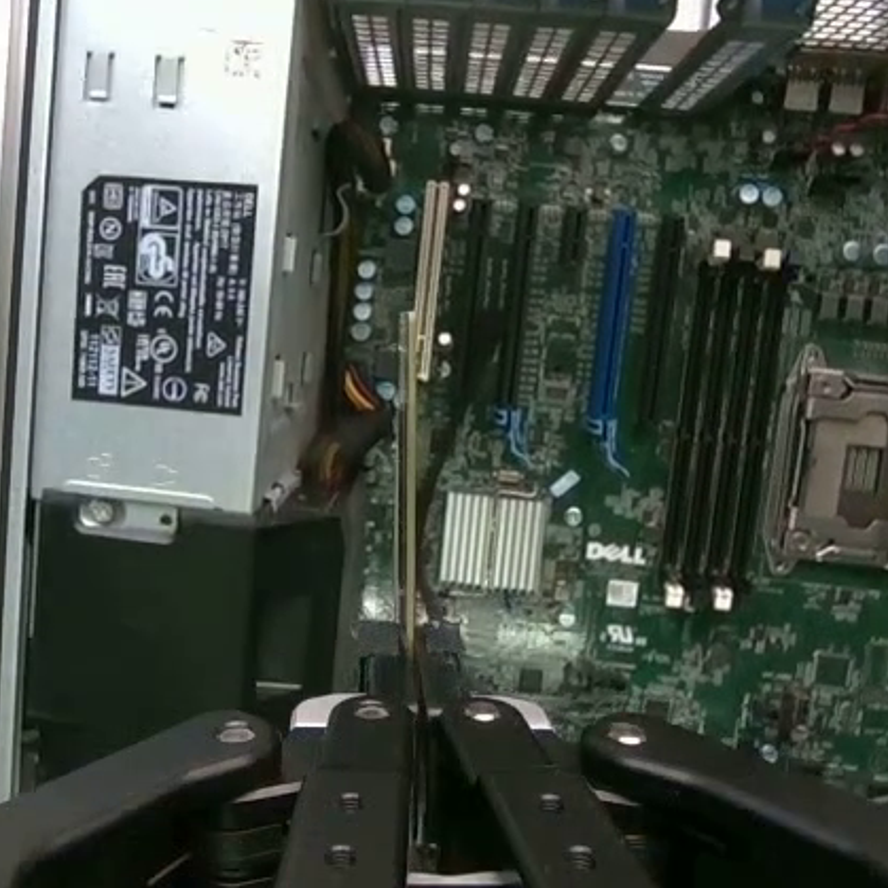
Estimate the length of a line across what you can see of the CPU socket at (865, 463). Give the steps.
Actual span ≈ 8.2 cm
Edge pixels: (854, 564), (875, 376)
Span in pixels = sqrt((875 - 854)^2 + (564 - 376)^2) = 189 px
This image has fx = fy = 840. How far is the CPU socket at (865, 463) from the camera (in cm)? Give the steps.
Distance = focal length * actual span / span in pixels = 840 * 8.2 / 189 = 36.4 cm
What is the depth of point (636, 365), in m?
0.37
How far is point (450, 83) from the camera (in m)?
0.34
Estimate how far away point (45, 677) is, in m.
0.25
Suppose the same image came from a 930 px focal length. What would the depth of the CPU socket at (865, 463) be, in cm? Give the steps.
Distance = focal length * actual span / span in pixels = 930 * 8.2 / 189 = 40.3 cm
